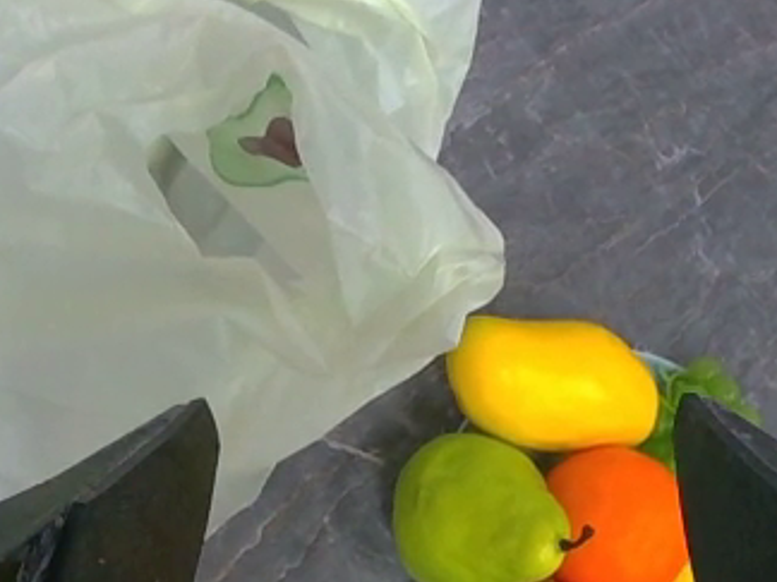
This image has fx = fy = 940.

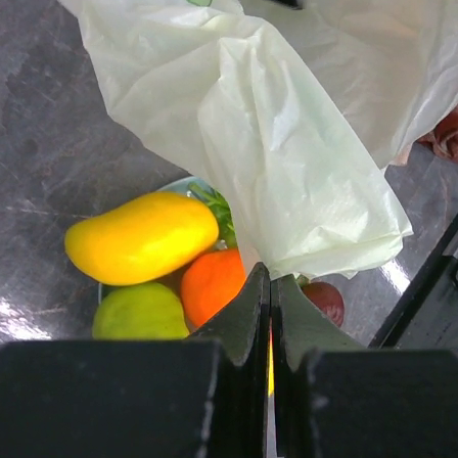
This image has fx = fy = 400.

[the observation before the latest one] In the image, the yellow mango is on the right.
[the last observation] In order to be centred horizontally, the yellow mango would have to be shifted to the right.
